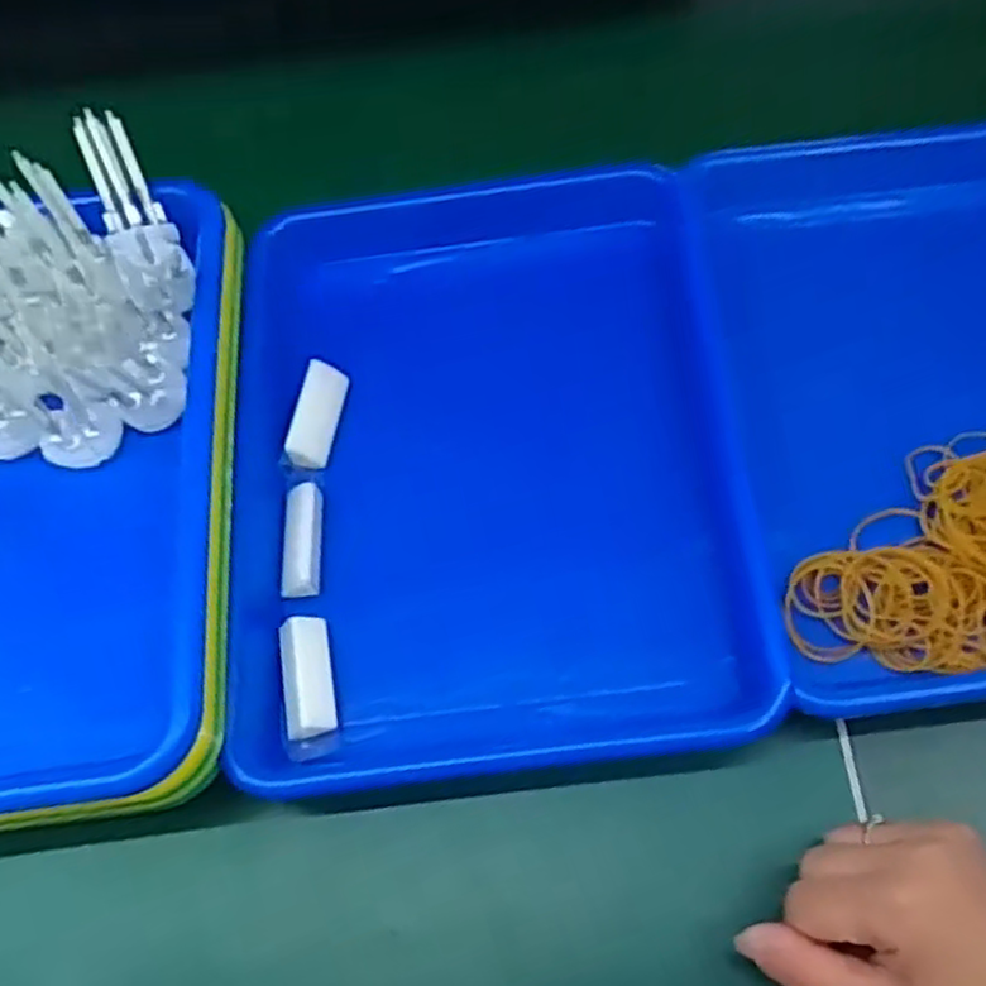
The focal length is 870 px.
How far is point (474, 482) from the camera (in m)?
0.423
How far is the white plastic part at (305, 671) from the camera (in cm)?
39.8
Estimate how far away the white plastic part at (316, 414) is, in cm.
45.7
